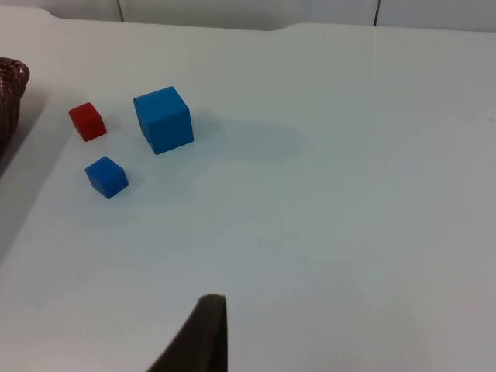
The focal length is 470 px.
The real width of the red block is roughly 0.03 m.
